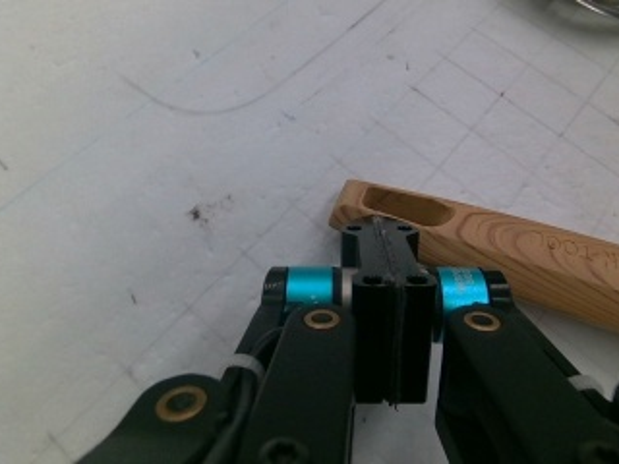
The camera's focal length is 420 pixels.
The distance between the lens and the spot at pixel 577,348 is 10.7 cm.
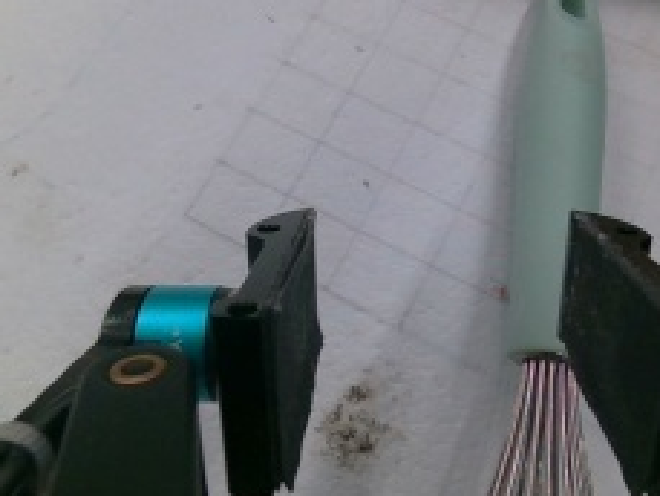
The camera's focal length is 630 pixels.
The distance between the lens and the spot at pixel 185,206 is 19.1 cm.
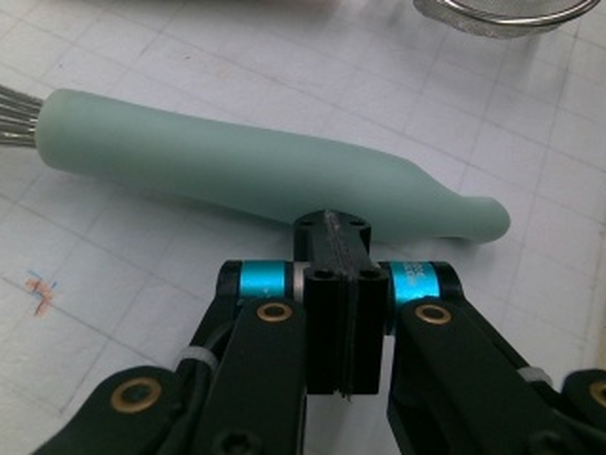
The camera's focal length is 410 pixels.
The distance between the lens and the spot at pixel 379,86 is 14.9 cm.
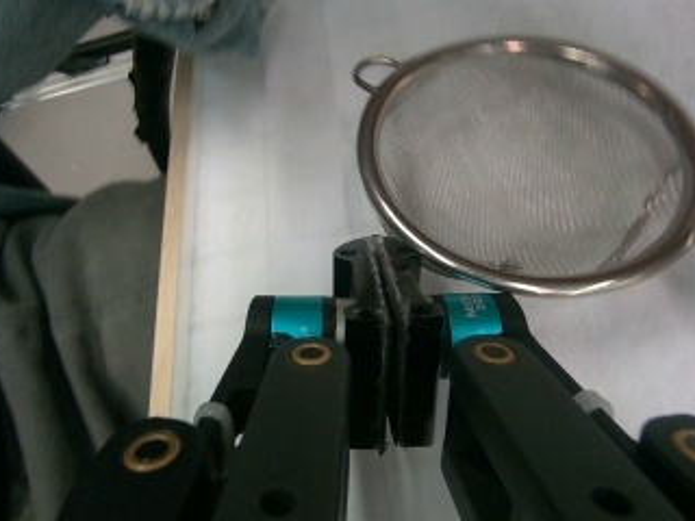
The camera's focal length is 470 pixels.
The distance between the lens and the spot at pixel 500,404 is 6.0 cm.
